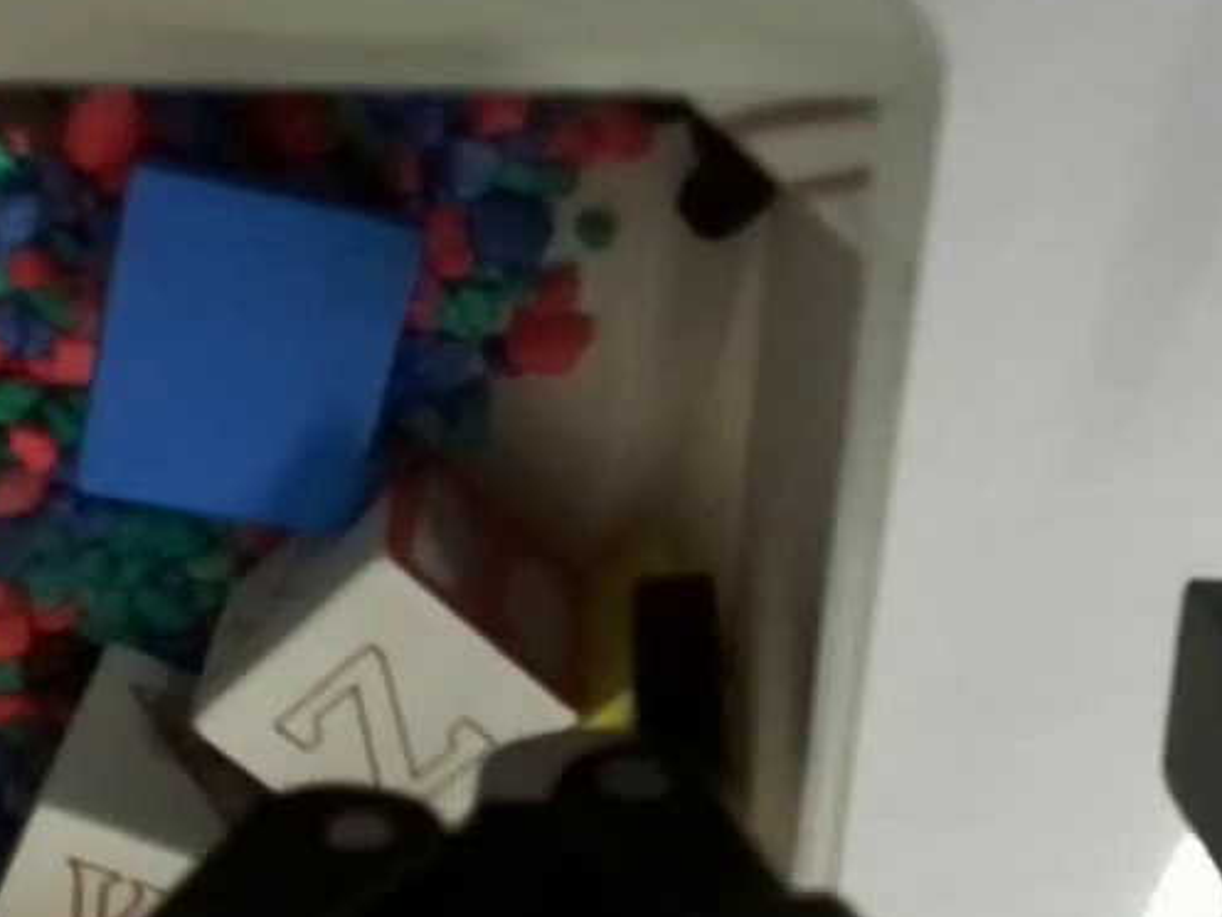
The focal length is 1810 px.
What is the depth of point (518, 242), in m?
0.195
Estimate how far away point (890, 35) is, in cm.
13.2
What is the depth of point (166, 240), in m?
0.177
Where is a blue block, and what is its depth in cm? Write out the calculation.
Pixel: (257, 272)
Endpoints: (103, 326), (387, 377)
Size in the image = sqrt((387 - 103)^2 + (377 - 326)^2) = 289 px
Actual size: about 2.9 cm
Depth = focal length * actual size / size in the image = 1810 * 2.9 / 289 = 18.2 cm
